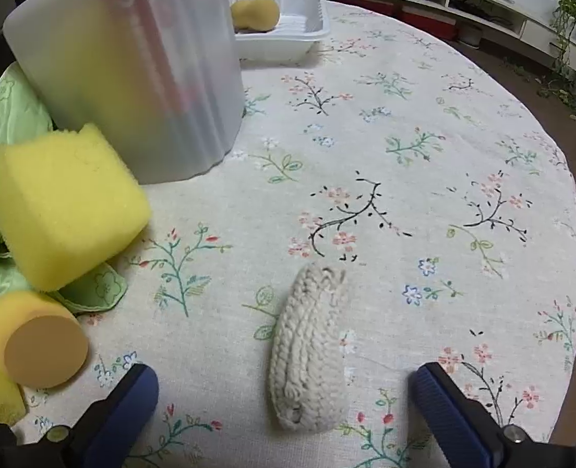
how far away is the tall translucent white container located at [138, 55] from the camera in this shot
10.7 centimeters.
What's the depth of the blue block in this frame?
This image doesn't seem to have a blue block in it.
Camera distance of the white tray?
32.4 centimeters.
